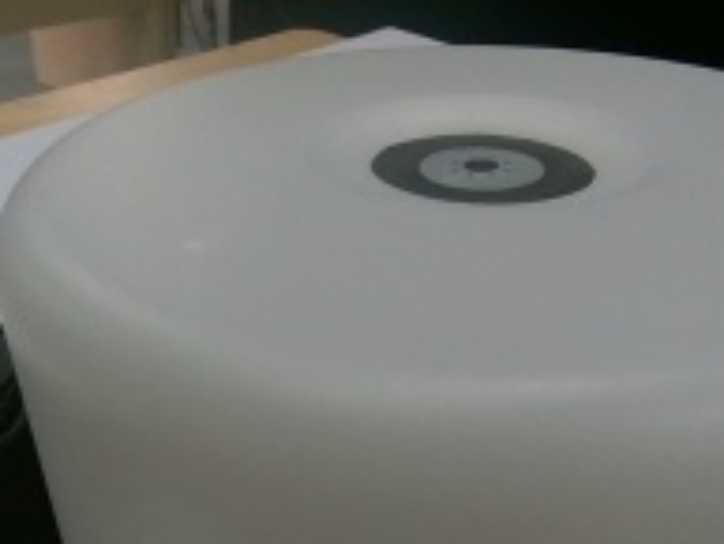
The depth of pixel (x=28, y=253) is 58 mm.
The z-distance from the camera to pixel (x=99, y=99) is 479 mm.
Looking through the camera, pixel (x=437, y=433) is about 43 mm away.
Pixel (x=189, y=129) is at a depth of 73 mm.
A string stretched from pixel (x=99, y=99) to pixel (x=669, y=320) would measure 474 mm.
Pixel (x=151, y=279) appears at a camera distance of 53 mm.
